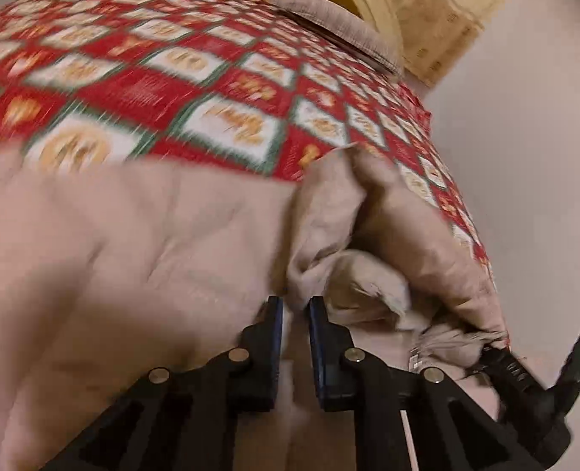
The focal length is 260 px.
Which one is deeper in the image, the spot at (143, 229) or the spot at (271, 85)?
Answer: the spot at (271, 85)
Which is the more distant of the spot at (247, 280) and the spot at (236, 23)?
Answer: the spot at (236, 23)
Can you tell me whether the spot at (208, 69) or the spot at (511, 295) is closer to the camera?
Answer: the spot at (208, 69)
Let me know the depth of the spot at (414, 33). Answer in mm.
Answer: 945 mm
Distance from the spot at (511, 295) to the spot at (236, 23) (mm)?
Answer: 1432 mm
